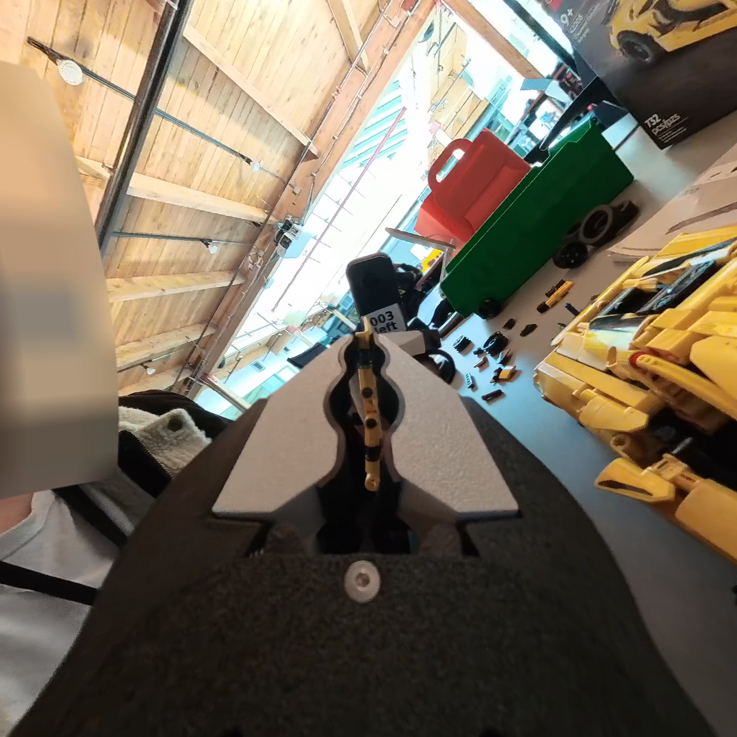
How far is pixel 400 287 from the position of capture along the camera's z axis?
9.390 feet

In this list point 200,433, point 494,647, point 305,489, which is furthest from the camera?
point 200,433

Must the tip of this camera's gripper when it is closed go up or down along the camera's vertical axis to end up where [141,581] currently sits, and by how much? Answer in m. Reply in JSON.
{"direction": "down", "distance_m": 0.052}

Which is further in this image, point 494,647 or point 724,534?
point 724,534

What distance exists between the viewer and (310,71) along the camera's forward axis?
376.5cm

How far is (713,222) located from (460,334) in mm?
397

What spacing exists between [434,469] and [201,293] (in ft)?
18.85

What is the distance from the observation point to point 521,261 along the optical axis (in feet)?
1.59

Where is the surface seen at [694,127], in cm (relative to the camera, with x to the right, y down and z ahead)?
(37.0, -27.4, 35.1)

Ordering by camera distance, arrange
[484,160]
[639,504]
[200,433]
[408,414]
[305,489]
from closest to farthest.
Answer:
[305,489] → [408,414] → [639,504] → [200,433] → [484,160]

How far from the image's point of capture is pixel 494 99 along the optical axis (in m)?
4.78

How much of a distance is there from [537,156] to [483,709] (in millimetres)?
1538

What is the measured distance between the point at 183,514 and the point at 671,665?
0.15 meters

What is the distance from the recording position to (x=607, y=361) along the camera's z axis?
0.14m

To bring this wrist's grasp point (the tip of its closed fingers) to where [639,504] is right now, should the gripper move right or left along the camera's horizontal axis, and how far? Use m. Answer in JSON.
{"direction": "right", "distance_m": 0.124}

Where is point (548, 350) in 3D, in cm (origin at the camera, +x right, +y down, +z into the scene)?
(17.3, -1.7, 29.8)

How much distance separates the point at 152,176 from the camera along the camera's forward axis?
3069mm

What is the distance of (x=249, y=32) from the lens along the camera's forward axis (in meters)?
2.84

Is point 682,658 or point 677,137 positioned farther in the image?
point 677,137

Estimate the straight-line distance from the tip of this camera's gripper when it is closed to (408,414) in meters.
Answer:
0.07

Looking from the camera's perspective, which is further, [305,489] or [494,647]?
[305,489]

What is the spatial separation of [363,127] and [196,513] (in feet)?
18.66

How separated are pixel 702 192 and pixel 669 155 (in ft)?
0.63

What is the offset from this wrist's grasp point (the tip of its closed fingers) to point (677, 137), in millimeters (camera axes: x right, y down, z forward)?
(373, -263, 220)

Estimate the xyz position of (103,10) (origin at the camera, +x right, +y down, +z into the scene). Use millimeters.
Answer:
(-1683, -2272, 1960)

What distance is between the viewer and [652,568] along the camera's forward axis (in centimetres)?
12.1

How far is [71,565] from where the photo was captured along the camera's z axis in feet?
0.82
